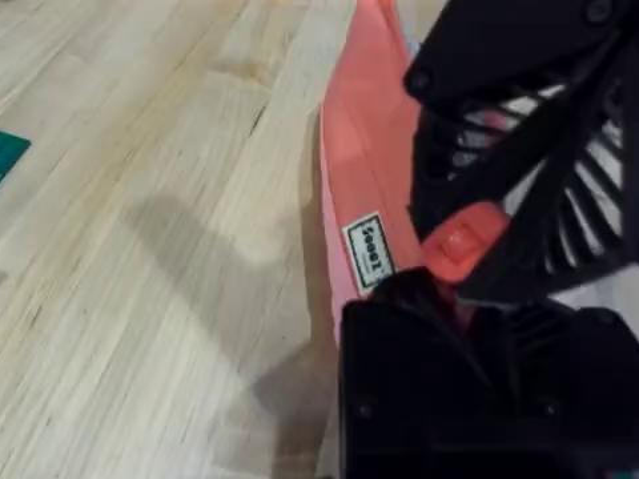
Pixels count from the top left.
The z-distance from the camera to the point at x=306, y=280 is 26.7 centimetres.
Between the point at x=310, y=149 and the point at x=372, y=334, the distance is 21.6 centimetres.
Between the point at x=531, y=222 and the point at x=310, y=149, the lens is nearest to the point at x=531, y=222.
Checking the point at x=372, y=334 against the point at x=120, y=301, the one with less depth is the point at x=372, y=334.
In the real scene, the point at x=531, y=222 and the point at x=221, y=177 are separated by 18.7 centimetres, point to point.
